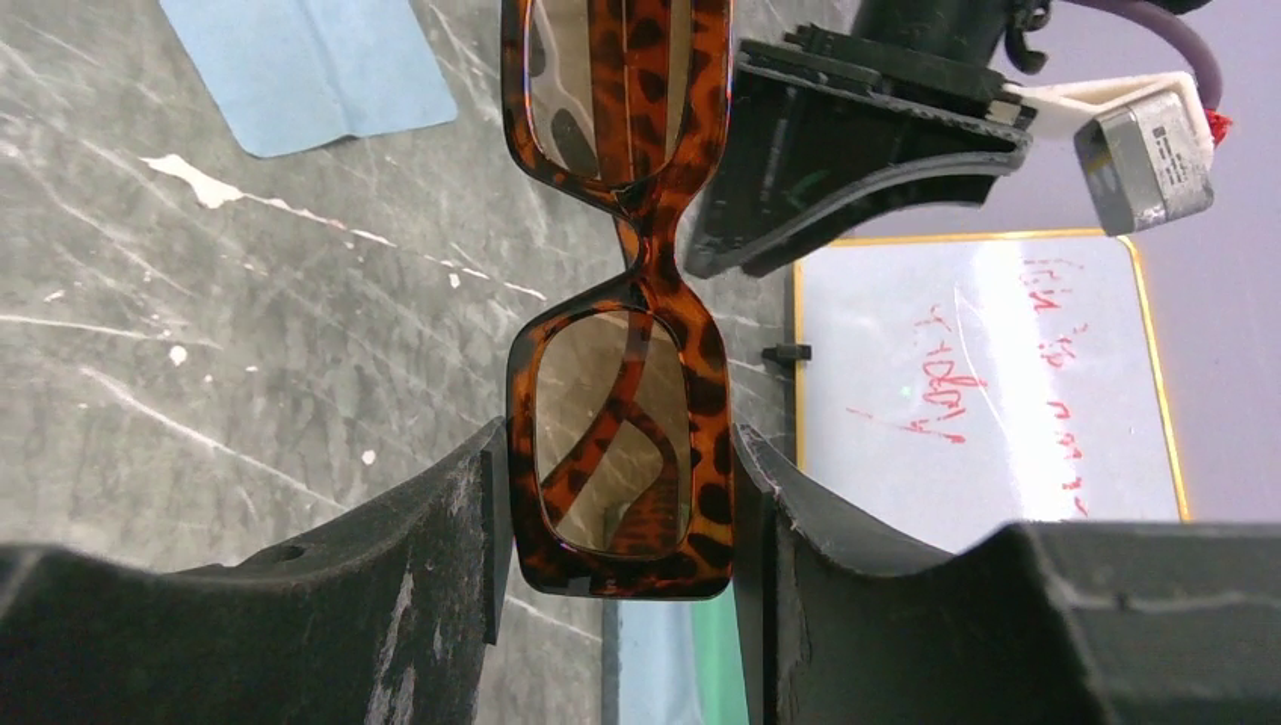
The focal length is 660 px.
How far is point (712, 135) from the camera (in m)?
0.126
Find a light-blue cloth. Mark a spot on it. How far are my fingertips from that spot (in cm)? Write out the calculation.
Where the fingertips would meet: at (627, 441), depth ~ 14.9 cm
Light-blue cloth: at (317, 68), depth ~ 35.0 cm
Ahead = object depth - fingertip depth = 35.0 - 14.9 = 20.1 cm
Right of the fingertips ~ -17.4 cm
Down from the fingertips ~ -17.5 cm
Total distance = sqrt(ahead**2 + right**2 + down**2) = sqrt(20.1**2 + (-17.4)**2 + (-17.5)**2) = 31.8 cm
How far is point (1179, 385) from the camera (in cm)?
50.0
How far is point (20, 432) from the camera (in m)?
0.248
